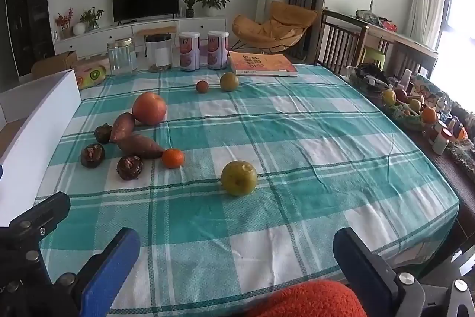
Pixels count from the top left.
Making a collage where they overlap and the real depth order is kept, which of the yellow-green fruit at (238, 176) or the orange book goes in front?
=> the yellow-green fruit
Which of the yellow-green fruit at (238, 176) or the orange book could a straight wire from the camera reach using the shorter length?
=> the yellow-green fruit
